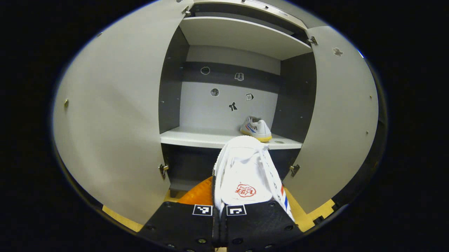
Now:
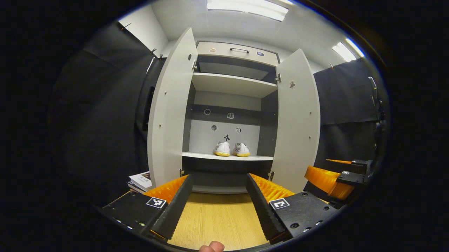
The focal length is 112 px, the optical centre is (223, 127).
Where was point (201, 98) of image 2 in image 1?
[197, 53]
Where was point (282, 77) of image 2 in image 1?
[318, 41]
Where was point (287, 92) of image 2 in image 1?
[329, 60]
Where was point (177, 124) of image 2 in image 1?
[141, 88]
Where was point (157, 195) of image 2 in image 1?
on the gripper
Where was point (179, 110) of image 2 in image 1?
[145, 61]
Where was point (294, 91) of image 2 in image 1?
[342, 60]
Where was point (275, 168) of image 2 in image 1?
[302, 160]
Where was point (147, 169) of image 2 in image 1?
hidden
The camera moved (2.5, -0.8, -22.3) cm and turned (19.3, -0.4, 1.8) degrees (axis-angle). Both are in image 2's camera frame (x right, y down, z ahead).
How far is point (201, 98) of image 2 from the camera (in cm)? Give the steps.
In image 1: (197, 53)
Lens distortion: too large to triangulate
Depth ~ 73.0 cm
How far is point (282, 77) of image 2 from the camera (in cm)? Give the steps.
In image 1: (318, 41)
Lens distortion: too large to triangulate
Depth ~ 47.4 cm
